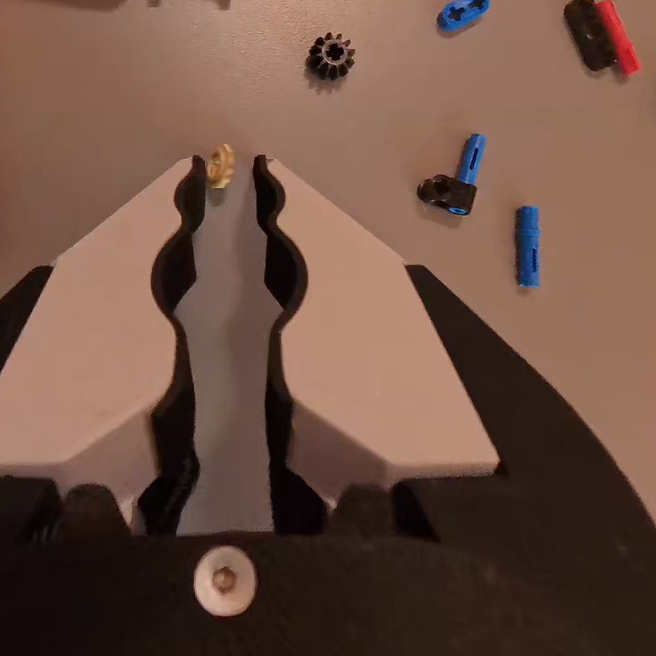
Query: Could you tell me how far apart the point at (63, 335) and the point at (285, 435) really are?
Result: distance from the point at (63, 335) to the point at (285, 435) is roughly 3.5 centimeters
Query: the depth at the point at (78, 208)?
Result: The point at (78, 208) lies at roughly 13.9 centimeters from the camera.
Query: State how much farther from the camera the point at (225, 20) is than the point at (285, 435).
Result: In this image, the point at (225, 20) is behind the point at (285, 435) by roughly 6.2 centimeters.
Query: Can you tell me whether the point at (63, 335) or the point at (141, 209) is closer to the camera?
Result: Out of the point at (63, 335) and the point at (141, 209), closest to the camera is the point at (63, 335).
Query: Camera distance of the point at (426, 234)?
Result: Seen from the camera, the point at (426, 234) lies at a depth of 16.5 centimeters.
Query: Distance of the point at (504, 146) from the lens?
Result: The point at (504, 146) has a depth from the camera of 16.7 centimeters.
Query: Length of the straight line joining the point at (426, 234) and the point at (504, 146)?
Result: Between the point at (426, 234) and the point at (504, 146), the distance is 3.7 centimeters.
